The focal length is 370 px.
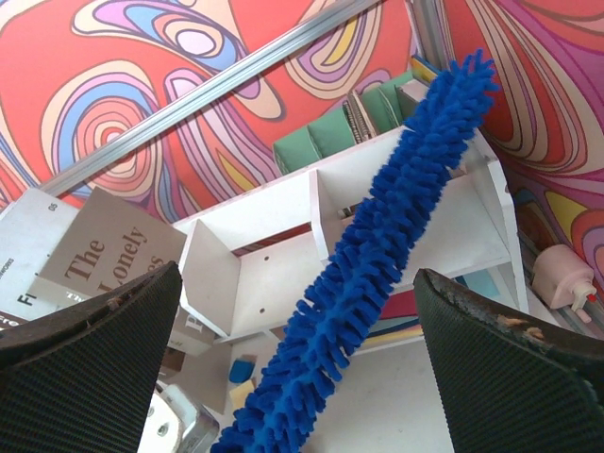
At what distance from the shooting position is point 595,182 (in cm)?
42.7

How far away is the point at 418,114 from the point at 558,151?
24.9 cm

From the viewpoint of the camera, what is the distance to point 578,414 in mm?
63

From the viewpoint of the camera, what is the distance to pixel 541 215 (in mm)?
614

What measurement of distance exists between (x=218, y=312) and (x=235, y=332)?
3.7cm

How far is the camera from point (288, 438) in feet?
0.866

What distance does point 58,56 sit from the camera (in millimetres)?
639

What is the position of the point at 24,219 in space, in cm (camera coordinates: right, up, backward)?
(-34.7, 1.4, -46.3)

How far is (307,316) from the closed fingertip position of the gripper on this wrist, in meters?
0.163

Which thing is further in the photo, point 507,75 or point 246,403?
point 507,75

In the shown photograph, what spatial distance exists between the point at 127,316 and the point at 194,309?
383 millimetres

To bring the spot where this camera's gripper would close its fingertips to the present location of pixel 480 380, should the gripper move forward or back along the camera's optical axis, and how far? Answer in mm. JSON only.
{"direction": "back", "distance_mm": 54}

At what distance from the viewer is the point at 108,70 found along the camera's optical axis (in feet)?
2.183

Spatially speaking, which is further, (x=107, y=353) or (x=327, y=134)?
(x=327, y=134)

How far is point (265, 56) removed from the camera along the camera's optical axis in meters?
0.645

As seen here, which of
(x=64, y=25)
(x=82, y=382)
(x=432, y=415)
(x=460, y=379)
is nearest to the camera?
(x=82, y=382)

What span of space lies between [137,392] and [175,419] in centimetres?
11.8

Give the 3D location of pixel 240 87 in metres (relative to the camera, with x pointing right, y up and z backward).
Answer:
(-0.117, 0.275, -0.715)

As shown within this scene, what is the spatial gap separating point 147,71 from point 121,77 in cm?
5.0

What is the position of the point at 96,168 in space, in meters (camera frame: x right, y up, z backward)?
(-0.392, 0.119, -0.712)

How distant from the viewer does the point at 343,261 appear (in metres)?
0.308

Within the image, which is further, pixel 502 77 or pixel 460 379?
pixel 502 77

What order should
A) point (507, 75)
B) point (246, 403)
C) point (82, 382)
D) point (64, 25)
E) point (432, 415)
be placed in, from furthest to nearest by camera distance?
point (64, 25), point (432, 415), point (507, 75), point (246, 403), point (82, 382)

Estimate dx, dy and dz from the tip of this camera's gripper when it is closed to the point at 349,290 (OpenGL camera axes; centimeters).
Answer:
(4.0, -2.9, -14.4)

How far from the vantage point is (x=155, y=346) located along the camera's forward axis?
0.125m

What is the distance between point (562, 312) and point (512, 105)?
13.04 inches

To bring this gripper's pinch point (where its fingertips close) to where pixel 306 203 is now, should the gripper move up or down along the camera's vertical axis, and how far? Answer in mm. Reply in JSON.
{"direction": "up", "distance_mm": 55}
